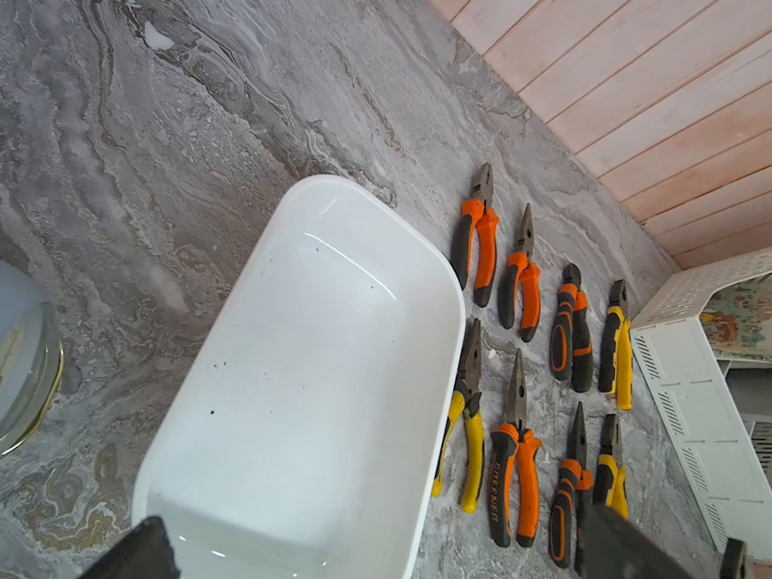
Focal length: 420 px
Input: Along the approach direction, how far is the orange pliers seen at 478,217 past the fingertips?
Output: Approximately 361 millimetres.
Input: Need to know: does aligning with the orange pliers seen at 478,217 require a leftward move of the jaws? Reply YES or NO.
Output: NO
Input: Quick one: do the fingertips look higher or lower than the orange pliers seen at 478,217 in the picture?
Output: Lower.
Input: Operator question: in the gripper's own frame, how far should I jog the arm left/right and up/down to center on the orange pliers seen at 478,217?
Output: 105 millimetres right and 50 millimetres down.
